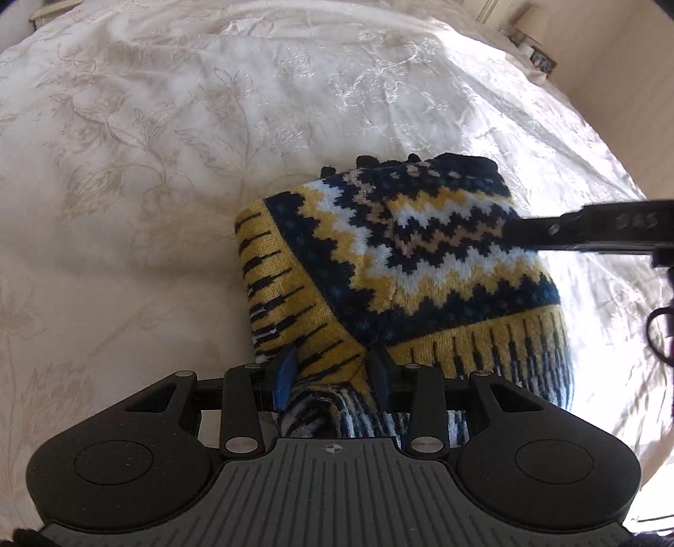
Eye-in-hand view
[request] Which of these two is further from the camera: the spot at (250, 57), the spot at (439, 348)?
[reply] The spot at (250, 57).
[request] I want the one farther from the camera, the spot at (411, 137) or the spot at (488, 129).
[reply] The spot at (488, 129).
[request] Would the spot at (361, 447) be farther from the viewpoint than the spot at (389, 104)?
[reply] No.
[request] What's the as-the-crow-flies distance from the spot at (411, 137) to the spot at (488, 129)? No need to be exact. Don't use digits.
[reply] Seventeen centimetres.
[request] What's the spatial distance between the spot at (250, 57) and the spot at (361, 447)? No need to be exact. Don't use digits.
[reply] Thirty-eight centimetres.
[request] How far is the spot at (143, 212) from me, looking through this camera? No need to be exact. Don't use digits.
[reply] Eighteen centimetres.
